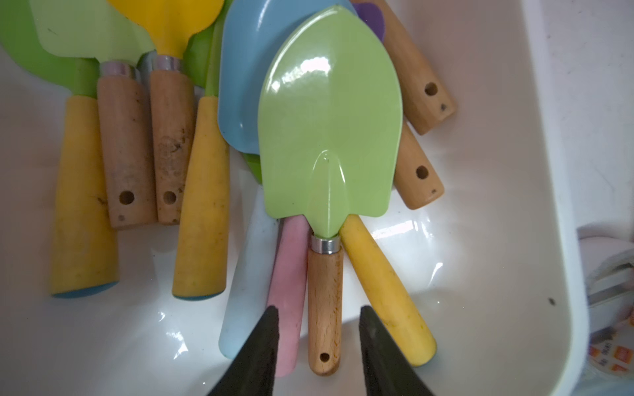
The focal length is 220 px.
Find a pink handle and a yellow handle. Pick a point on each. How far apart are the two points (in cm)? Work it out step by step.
Pink handle: pixel (287, 292), depth ~ 13.4 cm
Yellow handle: pixel (393, 304), depth ~ 13.1 cm
Offset in the image plane ~ 6.3 cm
Depth offset = 13.4 - 13.1 = 0.3 cm
Straight-line distance = sqrt(offset in the image plane**2 + depth offset**2) = sqrt(6.3**2 + 0.3**2) = 6.3 cm
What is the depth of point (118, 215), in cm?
11.6
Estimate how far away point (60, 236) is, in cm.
10.9
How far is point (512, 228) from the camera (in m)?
0.106
